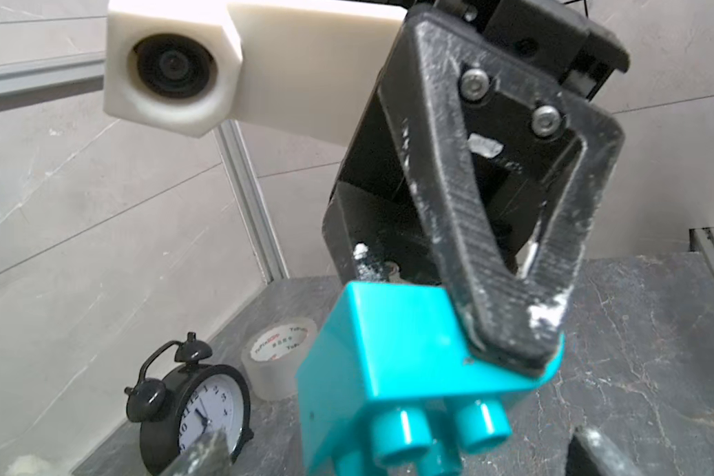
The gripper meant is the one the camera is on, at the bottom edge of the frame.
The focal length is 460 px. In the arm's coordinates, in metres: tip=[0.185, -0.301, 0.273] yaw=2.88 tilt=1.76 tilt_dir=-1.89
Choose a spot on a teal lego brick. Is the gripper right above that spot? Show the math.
Teal lego brick: at (399, 400)
Spot straight below the gripper: below the picture
Offset right in the picture ~ 0.008 m
Offset up in the picture ~ -0.020 m (measured parallel to the ground, though from here the point appears above the landing spot)
Picture right, in the arm's axes = (cos(yaw), sin(yaw)) = (cos(2.88), sin(2.88)) = (-0.966, 0.259)
Picture up, in the arm's axes = (-sin(yaw), cos(yaw)) = (-0.259, -0.966)
Move = offset right * picture right + offset up * picture up = 0.008 * (-0.966, 0.259) + (-0.020) * (-0.259, -0.966) = (-0.003, 0.021) m
New position = tip + move = (0.185, -0.301) + (-0.003, 0.021) = (0.182, -0.280) m
Length of the move = sqrt((-0.003)**2 + 0.021**2) = 0.021 m
Lined up (within 0.02 m)? 0.021 >= 0.02, so no
